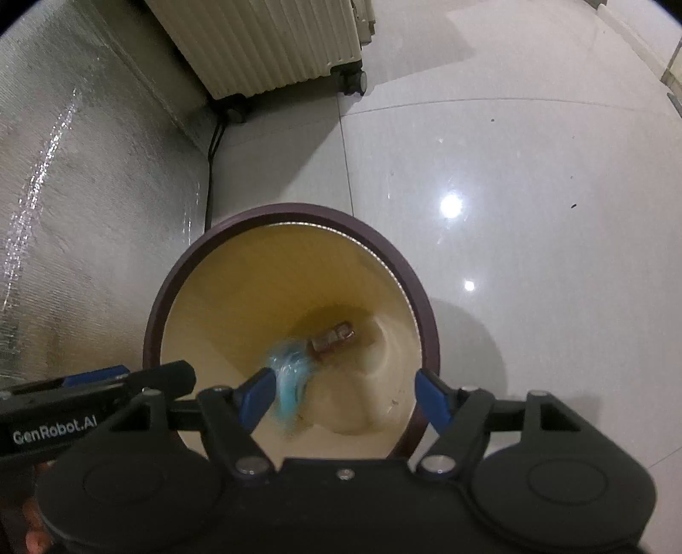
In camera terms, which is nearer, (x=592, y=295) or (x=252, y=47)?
(x=592, y=295)

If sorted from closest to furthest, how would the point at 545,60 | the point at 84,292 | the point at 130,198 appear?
the point at 84,292
the point at 130,198
the point at 545,60

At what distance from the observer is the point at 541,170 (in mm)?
478

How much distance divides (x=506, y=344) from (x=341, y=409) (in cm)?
26.3

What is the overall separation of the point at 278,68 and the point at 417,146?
0.333 meters

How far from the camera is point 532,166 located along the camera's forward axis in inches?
19.02

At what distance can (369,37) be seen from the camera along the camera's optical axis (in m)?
0.647

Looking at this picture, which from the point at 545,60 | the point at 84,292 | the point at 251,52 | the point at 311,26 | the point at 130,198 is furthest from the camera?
the point at 545,60

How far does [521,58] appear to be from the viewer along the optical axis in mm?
557

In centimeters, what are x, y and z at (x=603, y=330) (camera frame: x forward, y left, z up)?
(39.2, -41.7, -5.7)

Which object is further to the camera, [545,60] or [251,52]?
[545,60]

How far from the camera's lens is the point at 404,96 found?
575 millimetres

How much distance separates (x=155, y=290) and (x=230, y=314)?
153 mm

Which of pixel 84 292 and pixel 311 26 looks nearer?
pixel 84 292

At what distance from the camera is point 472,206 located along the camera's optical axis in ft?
1.601

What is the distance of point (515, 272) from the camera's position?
44.8 centimetres

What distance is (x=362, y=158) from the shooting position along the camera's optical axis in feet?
1.807

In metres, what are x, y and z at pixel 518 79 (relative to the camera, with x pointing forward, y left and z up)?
(0.539, -0.402, 0.513)

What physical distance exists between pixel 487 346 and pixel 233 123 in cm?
72.0

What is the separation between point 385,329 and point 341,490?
41.4 centimetres

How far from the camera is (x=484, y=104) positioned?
53.6 centimetres

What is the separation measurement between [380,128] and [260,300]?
0.425 meters

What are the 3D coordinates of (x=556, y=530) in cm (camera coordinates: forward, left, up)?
(3.2, -3.4, -3.8)
